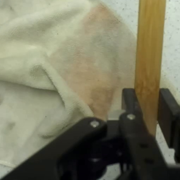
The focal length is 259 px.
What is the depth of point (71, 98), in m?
0.29
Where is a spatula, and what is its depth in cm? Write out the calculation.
Pixel: (152, 15)
Edges: (137, 38), (162, 40)
Span in pixels = √((162 − 137)² + (40 − 38)²) = 25 px
Physical span ≈ 1.5 cm
Depth = focal length × physical span ÷ span in pixels = 259 × 1.5 ÷ 25 = 15.5 cm
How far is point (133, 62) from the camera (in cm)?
30.0
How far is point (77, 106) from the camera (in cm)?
29.5
